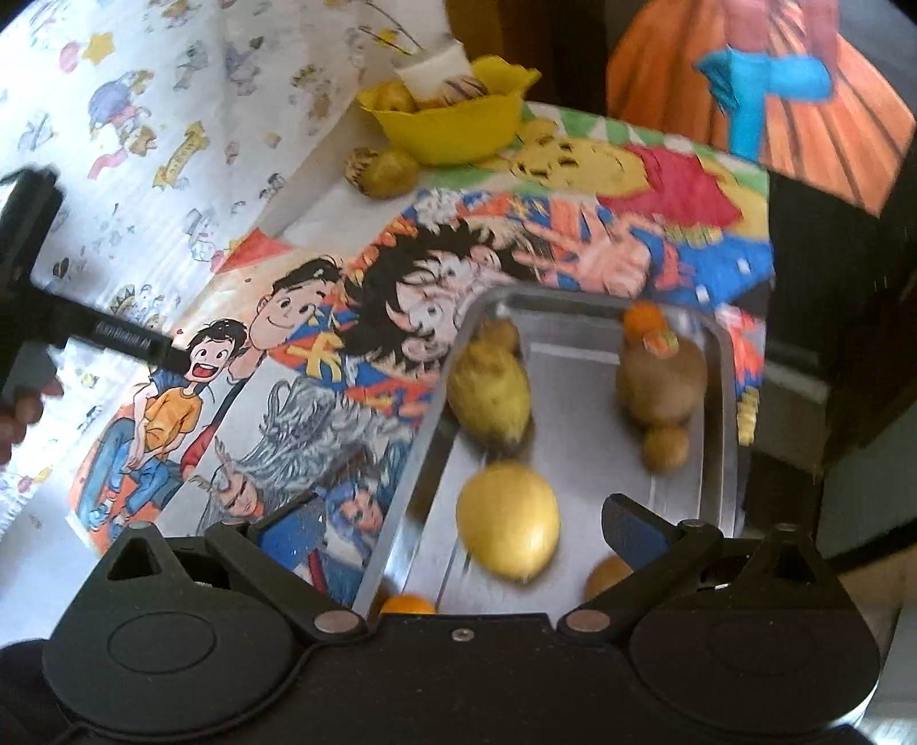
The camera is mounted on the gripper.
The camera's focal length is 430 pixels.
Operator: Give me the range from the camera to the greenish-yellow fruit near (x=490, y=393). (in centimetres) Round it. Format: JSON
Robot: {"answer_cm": 24}
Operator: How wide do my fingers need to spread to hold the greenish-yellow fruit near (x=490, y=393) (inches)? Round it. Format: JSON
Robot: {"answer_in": 2}
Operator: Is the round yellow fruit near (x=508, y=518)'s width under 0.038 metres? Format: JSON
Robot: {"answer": false}
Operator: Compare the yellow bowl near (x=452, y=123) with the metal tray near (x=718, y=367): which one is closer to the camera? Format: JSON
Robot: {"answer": "metal tray"}
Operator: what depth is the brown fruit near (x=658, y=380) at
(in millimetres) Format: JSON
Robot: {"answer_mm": 231}
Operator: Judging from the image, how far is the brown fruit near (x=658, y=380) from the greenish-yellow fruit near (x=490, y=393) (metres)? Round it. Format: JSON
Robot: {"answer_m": 0.10}
